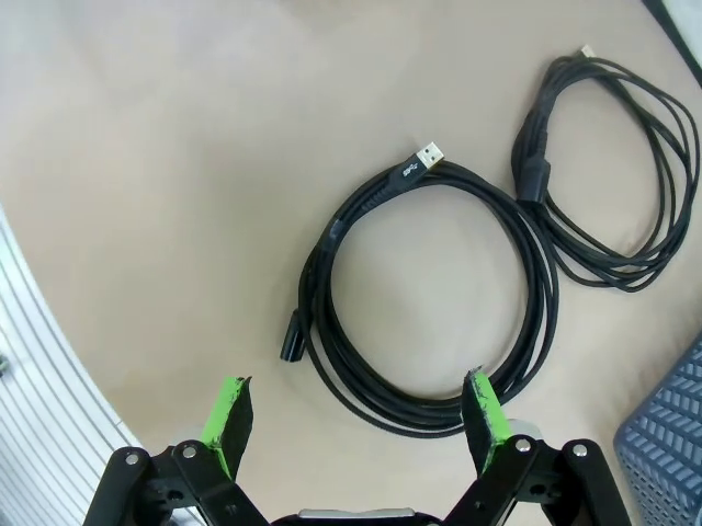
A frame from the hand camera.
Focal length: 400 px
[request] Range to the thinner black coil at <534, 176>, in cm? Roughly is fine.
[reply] Roughly 22 centimetres.
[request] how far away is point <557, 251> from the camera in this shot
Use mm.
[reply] Roughly 255 millimetres.
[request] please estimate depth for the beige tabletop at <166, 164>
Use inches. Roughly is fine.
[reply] Roughly 10 inches.
